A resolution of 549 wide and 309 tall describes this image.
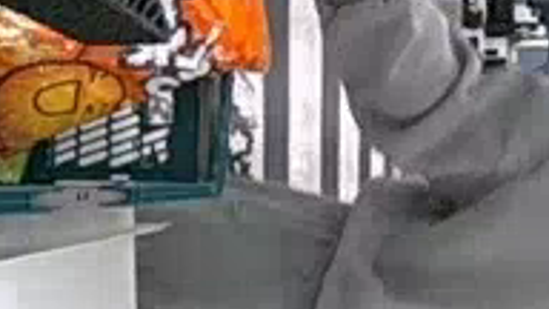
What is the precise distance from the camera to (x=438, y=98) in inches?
23.58

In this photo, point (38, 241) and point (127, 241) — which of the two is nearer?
point (38, 241)

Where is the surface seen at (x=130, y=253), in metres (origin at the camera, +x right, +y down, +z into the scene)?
(-0.140, 0.100, 0.653)

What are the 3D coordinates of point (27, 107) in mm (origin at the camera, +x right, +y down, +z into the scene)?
(-129, -24, 367)

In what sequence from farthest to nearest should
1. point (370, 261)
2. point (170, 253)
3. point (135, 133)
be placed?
point (170, 253)
point (370, 261)
point (135, 133)

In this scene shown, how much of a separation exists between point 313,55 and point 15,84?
3.28 metres

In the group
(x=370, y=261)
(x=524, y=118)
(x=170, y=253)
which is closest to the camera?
(x=524, y=118)

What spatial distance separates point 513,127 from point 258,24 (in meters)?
0.30

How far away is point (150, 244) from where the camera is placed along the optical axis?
31.33 inches

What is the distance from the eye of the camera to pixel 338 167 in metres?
4.10

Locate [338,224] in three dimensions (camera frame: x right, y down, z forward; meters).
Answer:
(0.079, 0.085, 0.750)

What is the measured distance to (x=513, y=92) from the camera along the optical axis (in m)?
0.60

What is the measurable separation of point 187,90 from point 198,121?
2.4 cm

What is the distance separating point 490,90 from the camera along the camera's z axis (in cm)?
60.4

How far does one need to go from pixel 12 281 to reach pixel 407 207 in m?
0.40

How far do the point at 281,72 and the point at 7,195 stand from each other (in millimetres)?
2871

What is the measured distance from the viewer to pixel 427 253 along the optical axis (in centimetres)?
63.2

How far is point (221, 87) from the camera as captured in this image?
0.48 metres

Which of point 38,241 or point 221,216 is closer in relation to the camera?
point 38,241

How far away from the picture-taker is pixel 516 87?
1.975 ft

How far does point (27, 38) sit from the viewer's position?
34.4 cm

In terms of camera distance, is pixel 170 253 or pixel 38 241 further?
pixel 170 253

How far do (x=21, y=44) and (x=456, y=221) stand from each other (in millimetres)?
439
